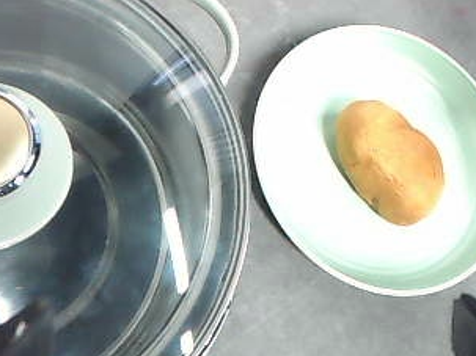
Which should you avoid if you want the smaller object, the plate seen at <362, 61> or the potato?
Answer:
The plate.
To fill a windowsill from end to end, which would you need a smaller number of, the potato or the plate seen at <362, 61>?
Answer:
The plate.
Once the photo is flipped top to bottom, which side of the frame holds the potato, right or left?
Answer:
Right.
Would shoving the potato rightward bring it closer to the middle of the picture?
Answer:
No.
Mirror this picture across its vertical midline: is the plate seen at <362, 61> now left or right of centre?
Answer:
Left.
